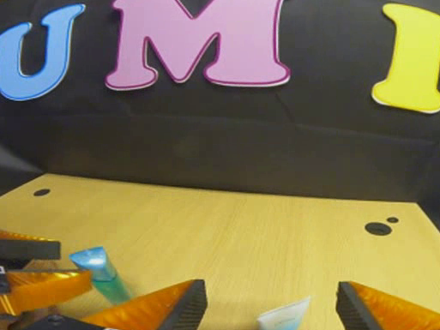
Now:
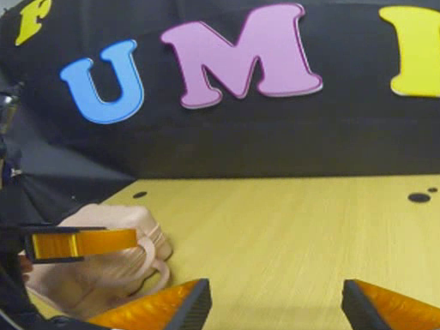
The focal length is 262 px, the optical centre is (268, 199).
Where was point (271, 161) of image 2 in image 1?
[201, 168]
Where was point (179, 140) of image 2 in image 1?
[97, 129]
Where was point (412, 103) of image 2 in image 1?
[390, 115]
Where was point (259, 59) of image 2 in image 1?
[218, 37]
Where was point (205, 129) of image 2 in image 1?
[130, 119]
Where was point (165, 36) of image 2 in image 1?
[118, 2]
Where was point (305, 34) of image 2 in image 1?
[286, 16]
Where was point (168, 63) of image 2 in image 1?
[108, 32]
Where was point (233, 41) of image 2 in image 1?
[195, 13]
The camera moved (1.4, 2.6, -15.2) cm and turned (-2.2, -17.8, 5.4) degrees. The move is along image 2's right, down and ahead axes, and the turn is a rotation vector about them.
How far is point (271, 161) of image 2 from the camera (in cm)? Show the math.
Same point in image 1: (201, 168)
Lens distortion: too large to triangulate
Estimated depth ~ 74.6 cm
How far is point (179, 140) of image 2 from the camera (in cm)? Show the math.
Same point in image 1: (97, 129)
Lens distortion: too large to triangulate
Estimated depth ~ 75.1 cm
